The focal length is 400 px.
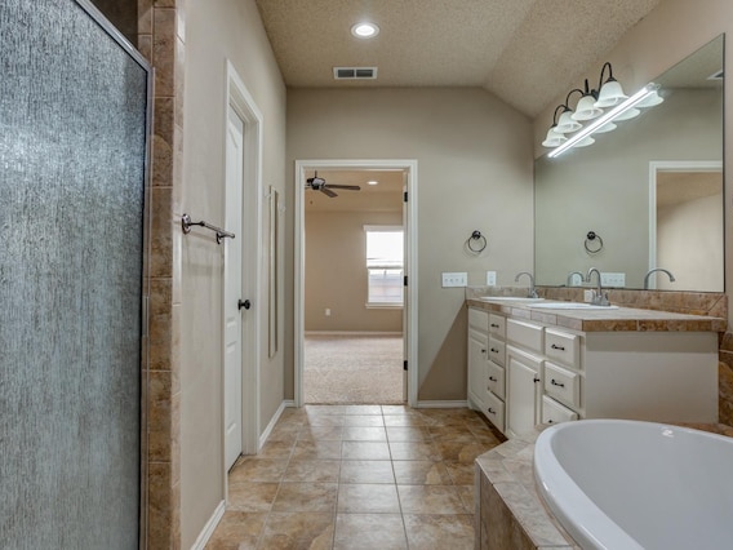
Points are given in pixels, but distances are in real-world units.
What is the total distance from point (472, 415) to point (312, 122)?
276 centimetres

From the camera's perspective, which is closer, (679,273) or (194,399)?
(194,399)

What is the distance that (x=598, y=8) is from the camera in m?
2.34

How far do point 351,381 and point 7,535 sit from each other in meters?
3.57

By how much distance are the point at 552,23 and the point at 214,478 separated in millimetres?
3166

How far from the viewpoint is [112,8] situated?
4.07 ft

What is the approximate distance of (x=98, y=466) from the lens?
3.35ft

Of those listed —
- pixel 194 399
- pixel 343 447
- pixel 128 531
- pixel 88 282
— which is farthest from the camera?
pixel 343 447

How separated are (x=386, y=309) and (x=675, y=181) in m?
5.95

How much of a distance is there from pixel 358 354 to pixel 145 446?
4.56 metres

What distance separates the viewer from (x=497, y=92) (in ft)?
11.3

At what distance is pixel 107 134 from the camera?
1.05m

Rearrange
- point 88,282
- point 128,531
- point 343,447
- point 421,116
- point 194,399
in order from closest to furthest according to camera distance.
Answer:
point 88,282
point 128,531
point 194,399
point 343,447
point 421,116

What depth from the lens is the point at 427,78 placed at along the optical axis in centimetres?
333

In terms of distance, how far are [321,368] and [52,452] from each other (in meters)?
4.01

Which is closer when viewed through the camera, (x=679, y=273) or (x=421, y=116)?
(x=679, y=273)

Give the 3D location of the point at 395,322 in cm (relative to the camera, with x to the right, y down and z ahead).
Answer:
(55, 91, 780)

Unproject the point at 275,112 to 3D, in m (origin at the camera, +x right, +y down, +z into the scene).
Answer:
(-0.69, -1.22, 2.99)

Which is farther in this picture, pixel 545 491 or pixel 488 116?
pixel 488 116

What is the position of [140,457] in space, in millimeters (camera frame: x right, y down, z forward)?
(-715, 576, 1237)

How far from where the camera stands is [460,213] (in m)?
3.47

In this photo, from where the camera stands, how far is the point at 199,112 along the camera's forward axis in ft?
5.00

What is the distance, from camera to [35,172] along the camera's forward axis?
0.81 m
